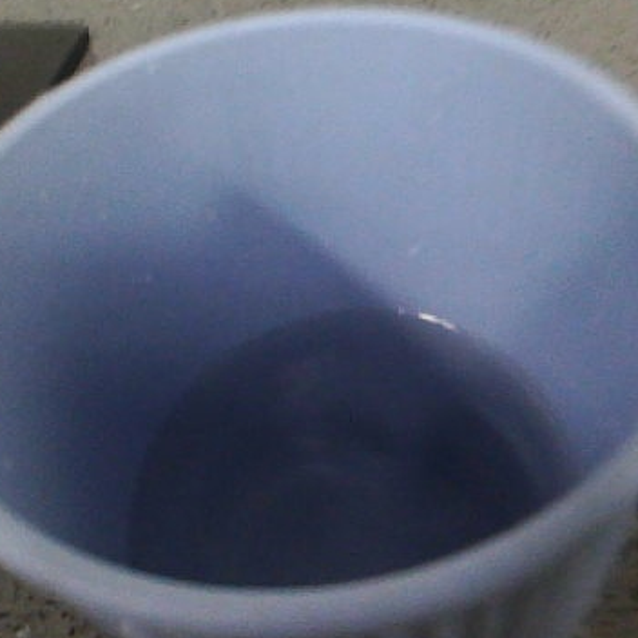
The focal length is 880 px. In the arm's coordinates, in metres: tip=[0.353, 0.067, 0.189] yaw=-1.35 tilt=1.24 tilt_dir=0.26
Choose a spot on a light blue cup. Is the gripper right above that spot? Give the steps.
Light blue cup: pixel (241, 178)
Spot straight below the gripper: (354, 530)
Gap right in the image ≈ -0.009 m
Gap up in the image ≈ 0.032 m
Image right, in the arm's axes = (cos(yaw), sin(yaw)) = (cos(-1.35), sin(-1.35)) = (0.219, -0.976)
Image up, in the arm's axes = (-sin(yaw), cos(yaw)) = (0.976, 0.219)
Move = gap right * image right + gap up * image up = -0.009 * (0.219, -0.976) + 0.032 * (0.976, 0.219) = (0.029, 0.016) m
New position = tip + move = (0.353, 0.067) + (0.029, 0.016) = (0.382, 0.083) m
Length of the move = sqrt(0.029^2 + 0.016^2) = 0.033 m
Lined up (within 0.02 m)? 0.033 >= 0.02, so no
